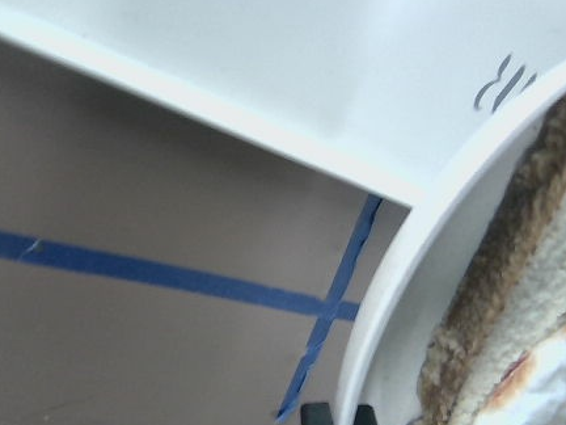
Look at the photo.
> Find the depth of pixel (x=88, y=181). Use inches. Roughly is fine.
9 inches
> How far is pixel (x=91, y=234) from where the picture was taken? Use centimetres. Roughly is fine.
23 centimetres
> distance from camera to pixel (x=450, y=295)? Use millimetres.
164 millimetres
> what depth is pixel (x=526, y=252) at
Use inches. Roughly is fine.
6 inches
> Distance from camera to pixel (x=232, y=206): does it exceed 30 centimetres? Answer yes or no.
no
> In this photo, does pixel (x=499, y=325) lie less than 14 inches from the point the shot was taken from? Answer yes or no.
yes
